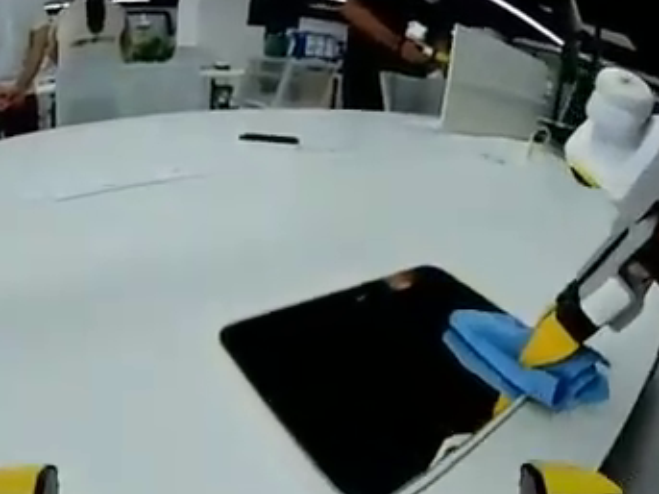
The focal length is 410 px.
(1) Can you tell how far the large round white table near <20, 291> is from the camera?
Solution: approximately 32.1 cm
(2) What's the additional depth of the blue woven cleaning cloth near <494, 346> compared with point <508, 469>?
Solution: approximately 7.8 cm
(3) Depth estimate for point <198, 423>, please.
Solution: approximately 22.1 cm
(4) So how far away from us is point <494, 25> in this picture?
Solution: approximately 404.8 cm
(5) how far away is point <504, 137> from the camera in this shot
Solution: approximately 149.2 cm
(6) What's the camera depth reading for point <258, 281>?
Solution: approximately 38.7 cm
